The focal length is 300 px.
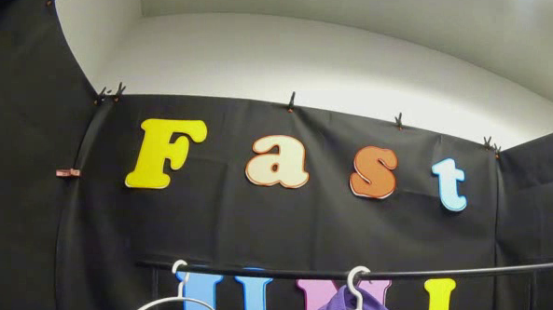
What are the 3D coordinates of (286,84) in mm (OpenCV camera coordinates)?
(43, -529, 1927)

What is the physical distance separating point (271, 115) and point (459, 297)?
3.903 feet

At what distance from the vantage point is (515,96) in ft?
6.745

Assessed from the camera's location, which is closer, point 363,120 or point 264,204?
point 264,204

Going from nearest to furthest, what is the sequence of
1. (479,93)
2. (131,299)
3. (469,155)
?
(131,299) < (469,155) < (479,93)

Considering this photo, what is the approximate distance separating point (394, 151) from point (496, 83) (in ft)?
5.910

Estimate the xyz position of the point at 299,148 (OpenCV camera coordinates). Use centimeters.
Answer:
(9.3, -3.0, 120.9)

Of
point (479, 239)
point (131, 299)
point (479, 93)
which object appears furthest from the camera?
point (479, 93)

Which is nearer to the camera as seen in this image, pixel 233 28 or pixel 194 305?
pixel 194 305

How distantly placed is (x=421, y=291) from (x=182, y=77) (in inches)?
76.98

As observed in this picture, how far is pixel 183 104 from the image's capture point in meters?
1.288

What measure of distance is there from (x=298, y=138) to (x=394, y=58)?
1472 millimetres

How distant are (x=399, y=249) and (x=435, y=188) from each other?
382mm

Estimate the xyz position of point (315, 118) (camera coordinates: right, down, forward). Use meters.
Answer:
(0.164, -0.184, 1.308)

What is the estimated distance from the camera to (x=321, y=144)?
123.6cm

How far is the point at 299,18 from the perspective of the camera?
2.389 m

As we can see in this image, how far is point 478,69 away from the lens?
7.119ft

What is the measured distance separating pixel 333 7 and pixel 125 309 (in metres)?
2.549

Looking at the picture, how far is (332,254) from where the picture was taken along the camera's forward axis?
0.984m

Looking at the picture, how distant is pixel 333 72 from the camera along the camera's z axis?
2028 millimetres

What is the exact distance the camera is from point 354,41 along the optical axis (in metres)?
2.238

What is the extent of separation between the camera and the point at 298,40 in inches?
86.53

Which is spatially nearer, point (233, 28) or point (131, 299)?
point (131, 299)
